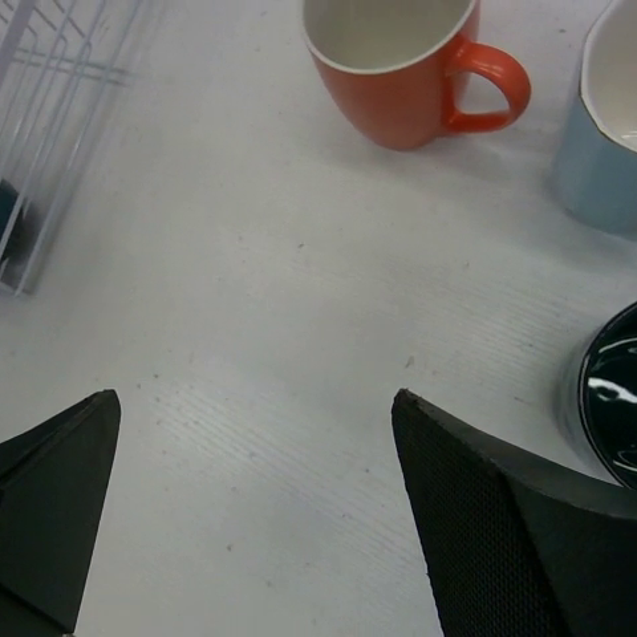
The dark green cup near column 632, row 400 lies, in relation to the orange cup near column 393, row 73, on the right side of it in the image.
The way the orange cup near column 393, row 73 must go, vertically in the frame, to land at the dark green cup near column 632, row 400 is down.
